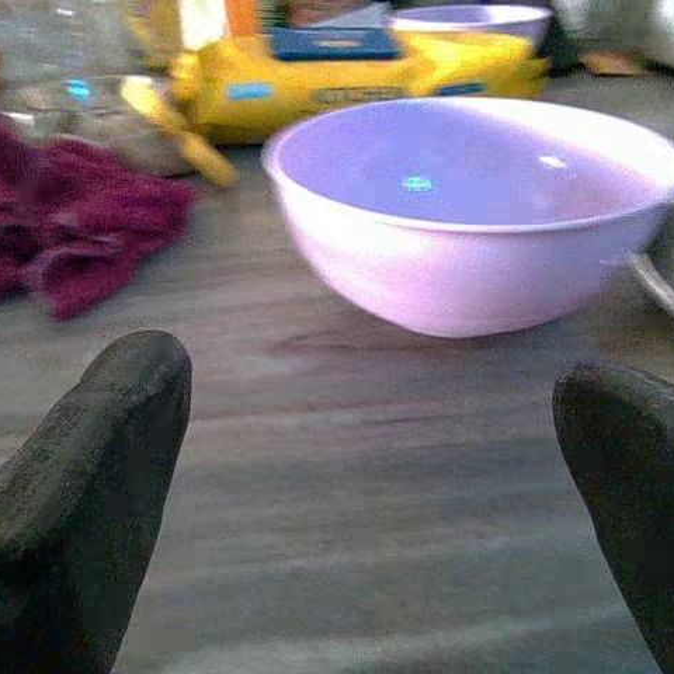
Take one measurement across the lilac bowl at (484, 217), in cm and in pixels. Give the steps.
Real size ≈ 11.5 cm
Edges: (285, 217), (662, 217)
Apparent size = 662 − 285 = 377 px
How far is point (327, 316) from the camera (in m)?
0.235
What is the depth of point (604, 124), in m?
0.228
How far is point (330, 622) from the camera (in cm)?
13.4
